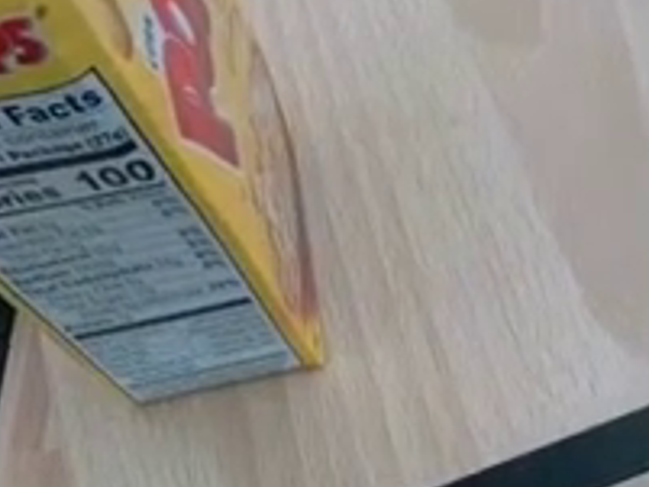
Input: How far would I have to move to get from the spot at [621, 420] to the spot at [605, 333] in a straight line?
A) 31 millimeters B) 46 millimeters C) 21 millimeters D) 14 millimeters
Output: B
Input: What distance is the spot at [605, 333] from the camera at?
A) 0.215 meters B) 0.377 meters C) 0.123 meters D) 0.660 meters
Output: A
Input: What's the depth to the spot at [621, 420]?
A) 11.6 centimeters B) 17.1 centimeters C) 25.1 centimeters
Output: B
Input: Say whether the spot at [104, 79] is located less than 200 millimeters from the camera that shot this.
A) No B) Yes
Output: B
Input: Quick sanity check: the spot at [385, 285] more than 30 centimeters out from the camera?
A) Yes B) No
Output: B
